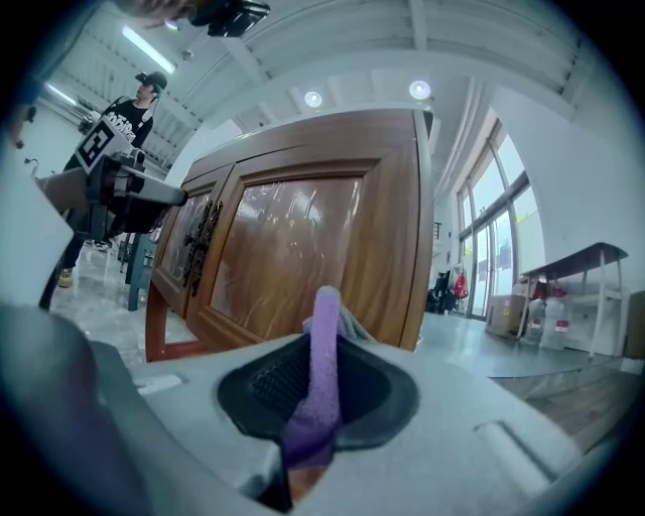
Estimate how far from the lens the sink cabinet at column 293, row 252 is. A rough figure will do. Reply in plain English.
Roughly 0.15 m.
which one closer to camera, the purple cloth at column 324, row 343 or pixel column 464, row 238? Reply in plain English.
Closer: the purple cloth at column 324, row 343
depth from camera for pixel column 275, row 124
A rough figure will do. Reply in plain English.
Estimated at 0.22 m.
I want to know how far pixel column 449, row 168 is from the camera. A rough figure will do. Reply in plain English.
Depth: 3.86 m.
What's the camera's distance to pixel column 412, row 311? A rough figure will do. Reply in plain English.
Close to 0.10 m.
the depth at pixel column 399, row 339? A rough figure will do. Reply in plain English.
That's 0.10 m.
